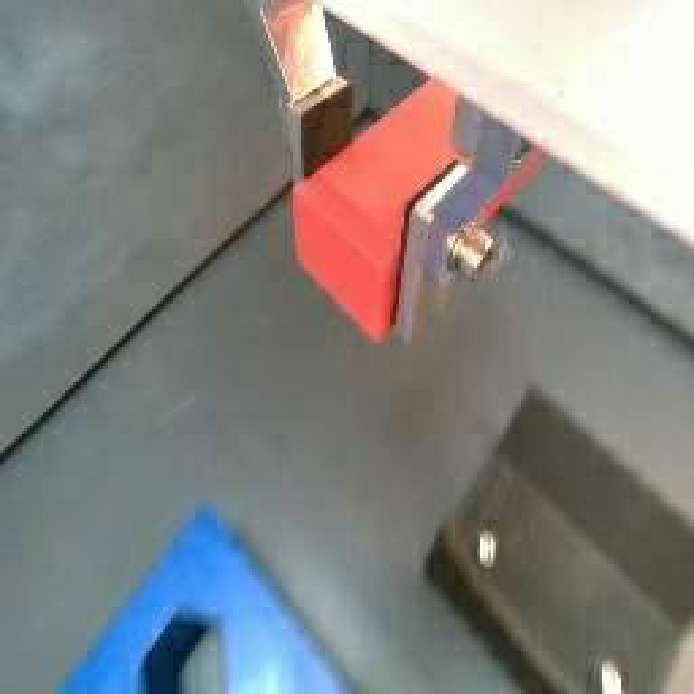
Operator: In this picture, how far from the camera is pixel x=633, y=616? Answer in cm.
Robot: It's 23.3 centimetres away.
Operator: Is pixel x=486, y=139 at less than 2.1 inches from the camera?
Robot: no
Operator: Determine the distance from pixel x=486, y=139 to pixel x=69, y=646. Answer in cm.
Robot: About 29.8 centimetres.
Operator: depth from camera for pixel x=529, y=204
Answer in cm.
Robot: Roughly 35.2 centimetres.
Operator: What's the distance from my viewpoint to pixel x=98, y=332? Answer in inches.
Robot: Around 12.6 inches.
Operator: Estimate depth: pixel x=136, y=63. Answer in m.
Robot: I'd estimate 0.321 metres.
